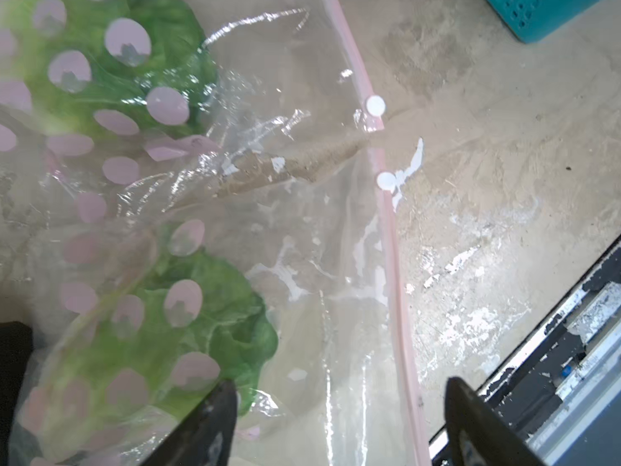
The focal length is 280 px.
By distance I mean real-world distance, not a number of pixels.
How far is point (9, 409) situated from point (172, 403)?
0.565 feet

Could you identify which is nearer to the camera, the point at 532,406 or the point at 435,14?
the point at 532,406

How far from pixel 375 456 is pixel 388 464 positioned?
1.4cm

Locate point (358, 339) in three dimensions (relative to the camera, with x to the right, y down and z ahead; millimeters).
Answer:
(47, 95, 265)

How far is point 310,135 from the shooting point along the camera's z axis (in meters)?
0.284

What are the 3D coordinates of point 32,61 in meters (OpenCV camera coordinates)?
(-0.180, -0.105, 0.208)

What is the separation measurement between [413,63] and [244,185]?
0.206m

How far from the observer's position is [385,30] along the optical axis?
0.927 feet

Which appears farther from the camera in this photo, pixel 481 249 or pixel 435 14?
pixel 435 14

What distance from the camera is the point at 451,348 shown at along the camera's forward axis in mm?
253

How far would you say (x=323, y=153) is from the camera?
28.1 centimetres

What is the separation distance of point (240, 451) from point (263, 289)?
14.2 cm

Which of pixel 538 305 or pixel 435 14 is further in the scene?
pixel 435 14

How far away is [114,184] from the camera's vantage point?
0.885 feet

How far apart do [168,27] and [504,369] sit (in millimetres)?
382

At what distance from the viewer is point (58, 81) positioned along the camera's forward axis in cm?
20.4

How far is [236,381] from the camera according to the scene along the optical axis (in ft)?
0.634

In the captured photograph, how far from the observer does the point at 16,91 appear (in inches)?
8.18

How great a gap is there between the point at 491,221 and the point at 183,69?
0.943 feet

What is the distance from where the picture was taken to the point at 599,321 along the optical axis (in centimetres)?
23.7

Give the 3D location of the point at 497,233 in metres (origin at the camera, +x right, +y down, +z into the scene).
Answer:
(0.183, 0.000, 0.255)
